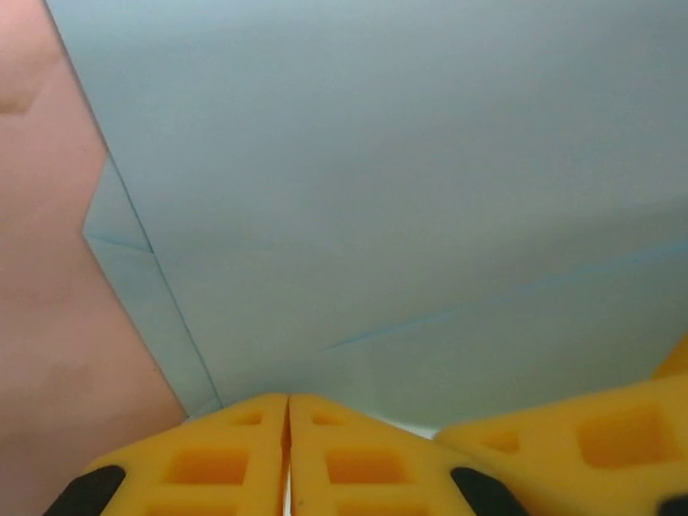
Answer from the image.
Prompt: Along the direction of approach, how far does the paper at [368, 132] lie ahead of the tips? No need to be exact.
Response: about 1 in

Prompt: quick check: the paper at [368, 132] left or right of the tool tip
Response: right

